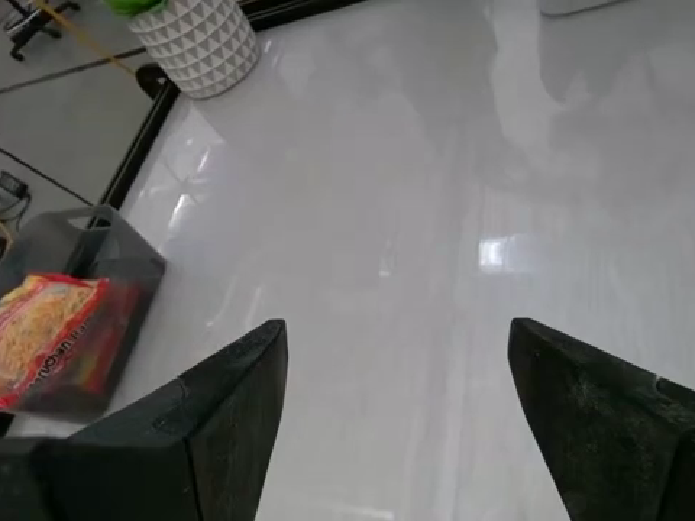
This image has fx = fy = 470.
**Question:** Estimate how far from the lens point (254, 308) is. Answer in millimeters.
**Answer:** ~417 millimeters.

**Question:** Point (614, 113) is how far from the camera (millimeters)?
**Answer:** ~370 millimeters.

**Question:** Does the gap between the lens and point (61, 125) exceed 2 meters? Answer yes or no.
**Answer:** Yes.

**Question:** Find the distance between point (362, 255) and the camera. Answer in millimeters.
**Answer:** ~399 millimeters.

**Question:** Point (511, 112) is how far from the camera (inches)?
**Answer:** ~16.4 inches.

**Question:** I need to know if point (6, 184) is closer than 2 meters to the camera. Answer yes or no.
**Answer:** No.

